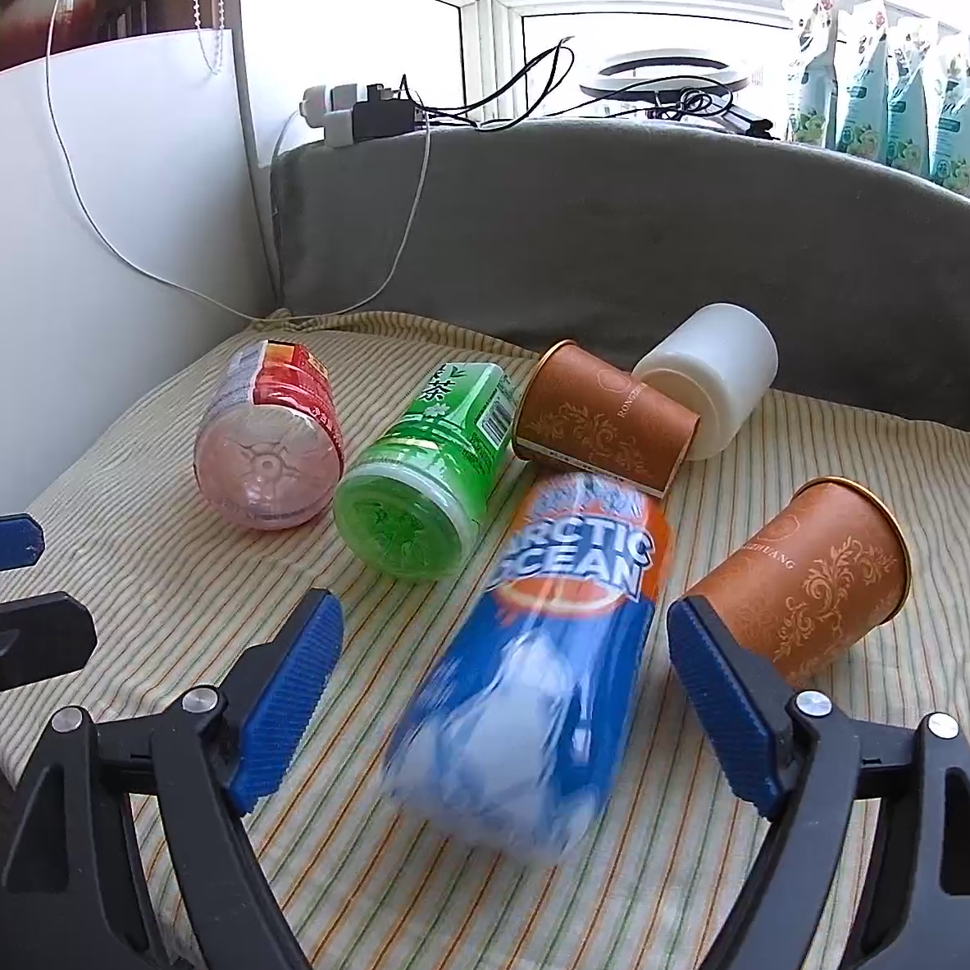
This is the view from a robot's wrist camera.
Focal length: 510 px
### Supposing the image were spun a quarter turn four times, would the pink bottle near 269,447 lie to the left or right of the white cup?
Left

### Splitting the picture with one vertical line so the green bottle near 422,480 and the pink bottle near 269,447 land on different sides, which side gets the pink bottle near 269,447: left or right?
Left

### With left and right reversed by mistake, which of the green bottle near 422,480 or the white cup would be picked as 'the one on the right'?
The green bottle

